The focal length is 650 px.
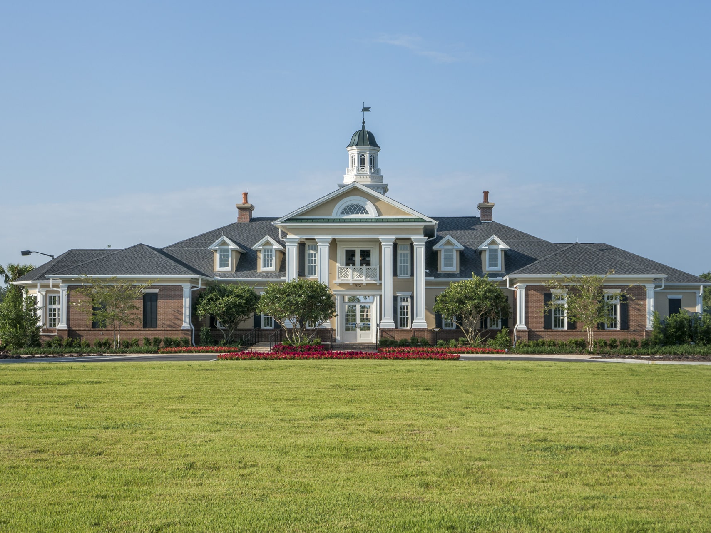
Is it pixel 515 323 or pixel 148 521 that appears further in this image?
pixel 515 323

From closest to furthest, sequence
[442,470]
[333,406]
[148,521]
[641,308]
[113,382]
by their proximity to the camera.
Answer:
[148,521]
[442,470]
[333,406]
[113,382]
[641,308]

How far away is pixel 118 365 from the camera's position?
21.3 meters

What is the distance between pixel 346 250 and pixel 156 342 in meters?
11.3

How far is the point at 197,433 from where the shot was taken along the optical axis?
31.9 feet

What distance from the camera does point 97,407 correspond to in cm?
1215

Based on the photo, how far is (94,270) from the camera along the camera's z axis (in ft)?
113

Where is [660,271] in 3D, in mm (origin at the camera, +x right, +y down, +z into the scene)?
(17261, 306, 36997)

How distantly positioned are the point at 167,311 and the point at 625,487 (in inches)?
1161

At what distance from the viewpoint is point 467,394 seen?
551 inches

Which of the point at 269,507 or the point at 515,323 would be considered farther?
the point at 515,323

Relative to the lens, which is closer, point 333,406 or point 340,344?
point 333,406

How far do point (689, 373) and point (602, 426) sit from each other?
10.2 m

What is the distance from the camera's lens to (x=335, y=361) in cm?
2345

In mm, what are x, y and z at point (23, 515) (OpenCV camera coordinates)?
(-3198, 2398, 6245)

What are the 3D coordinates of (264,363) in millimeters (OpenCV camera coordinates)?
(-3156, 3362, 22453)

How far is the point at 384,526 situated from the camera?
602 centimetres

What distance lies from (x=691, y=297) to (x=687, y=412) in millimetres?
27465

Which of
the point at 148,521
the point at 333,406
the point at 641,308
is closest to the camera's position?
the point at 148,521

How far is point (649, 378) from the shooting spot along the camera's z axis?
17494mm

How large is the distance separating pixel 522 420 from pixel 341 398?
12.9 feet

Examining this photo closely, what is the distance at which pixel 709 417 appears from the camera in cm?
1149

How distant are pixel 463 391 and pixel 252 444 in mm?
6658
